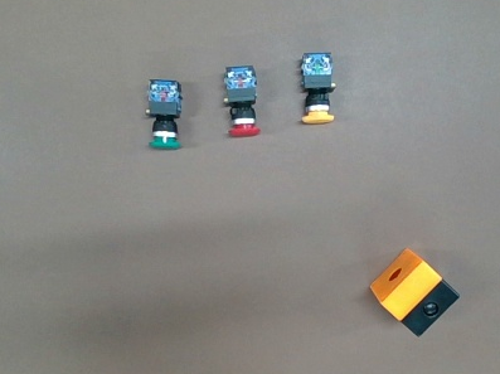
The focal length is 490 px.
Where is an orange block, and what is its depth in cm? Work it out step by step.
Pixel: (409, 277)
Edge pixels: (383, 306), (425, 262)
Size in pixels = √((425 - 383)² + (306 - 262)²) = 61 px
Actual size ≈ 7.1 cm
Distance from the camera = focal length × actual size / size in pixels = 490 × 7.1 / 61 = 57.0 cm
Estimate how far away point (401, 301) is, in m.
0.576
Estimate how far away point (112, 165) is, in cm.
61.3
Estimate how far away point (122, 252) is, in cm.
63.6
